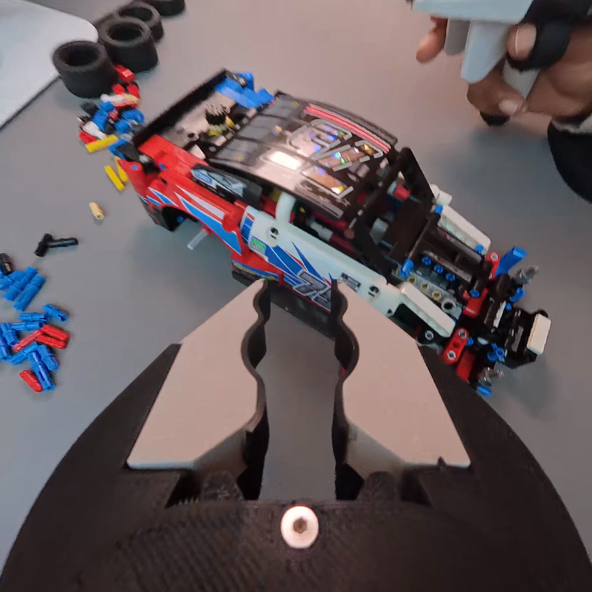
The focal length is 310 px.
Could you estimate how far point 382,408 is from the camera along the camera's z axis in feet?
0.239

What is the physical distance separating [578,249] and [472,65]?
16.3cm

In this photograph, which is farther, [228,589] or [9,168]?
[9,168]

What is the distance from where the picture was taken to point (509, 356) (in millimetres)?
186

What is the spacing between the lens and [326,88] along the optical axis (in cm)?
31.3

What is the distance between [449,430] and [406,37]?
441 mm

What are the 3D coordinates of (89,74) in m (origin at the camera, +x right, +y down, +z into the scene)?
(-0.163, -0.175, 0.264)

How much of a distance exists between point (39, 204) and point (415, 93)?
1.125 ft

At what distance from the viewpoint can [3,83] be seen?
273 millimetres

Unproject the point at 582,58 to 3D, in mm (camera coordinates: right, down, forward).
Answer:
(202, -165, 226)

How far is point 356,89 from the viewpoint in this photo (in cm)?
31.7

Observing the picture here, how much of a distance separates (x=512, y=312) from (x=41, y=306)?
30.0 cm

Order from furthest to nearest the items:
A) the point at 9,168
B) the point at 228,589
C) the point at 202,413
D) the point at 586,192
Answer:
the point at 586,192 > the point at 9,168 > the point at 202,413 > the point at 228,589

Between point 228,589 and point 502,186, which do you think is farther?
point 502,186

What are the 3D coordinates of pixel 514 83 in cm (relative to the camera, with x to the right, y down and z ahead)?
(17.0, -16.3, 25.0)

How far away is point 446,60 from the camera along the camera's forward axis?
0.352 meters

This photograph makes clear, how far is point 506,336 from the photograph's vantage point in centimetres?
19.2

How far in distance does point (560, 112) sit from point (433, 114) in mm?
100

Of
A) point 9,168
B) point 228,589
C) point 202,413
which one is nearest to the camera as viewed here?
point 228,589

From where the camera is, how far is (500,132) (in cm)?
30.6

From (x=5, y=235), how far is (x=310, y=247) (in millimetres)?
206

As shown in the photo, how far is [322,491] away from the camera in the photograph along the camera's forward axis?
0.160m
